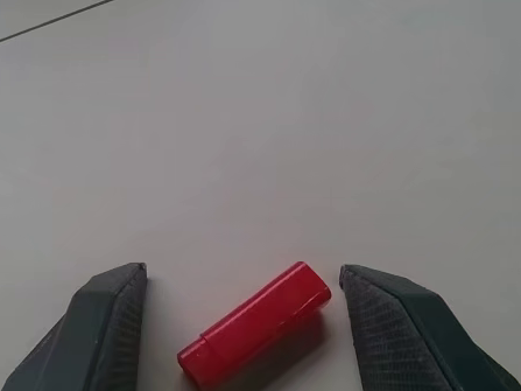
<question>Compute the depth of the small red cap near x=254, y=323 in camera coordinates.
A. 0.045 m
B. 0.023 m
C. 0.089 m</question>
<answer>C</answer>
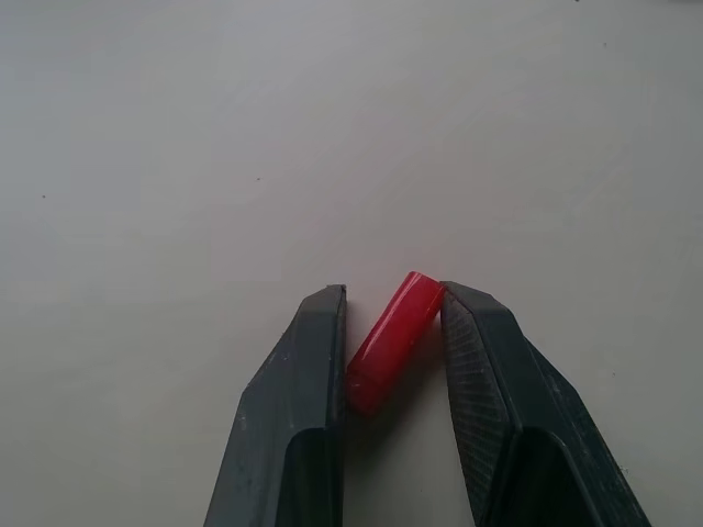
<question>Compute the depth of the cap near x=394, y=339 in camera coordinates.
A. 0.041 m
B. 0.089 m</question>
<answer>B</answer>
